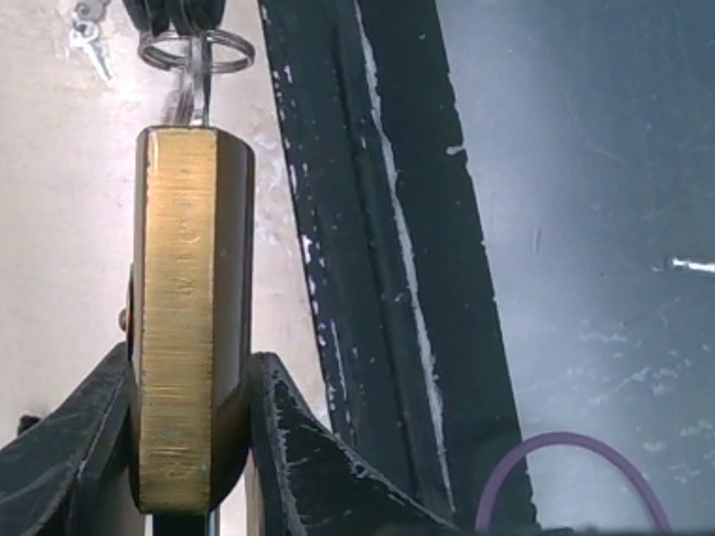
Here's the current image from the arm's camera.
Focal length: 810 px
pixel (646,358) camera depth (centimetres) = 52
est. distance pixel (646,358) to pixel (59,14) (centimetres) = 43
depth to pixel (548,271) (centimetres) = 52
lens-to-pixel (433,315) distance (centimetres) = 51
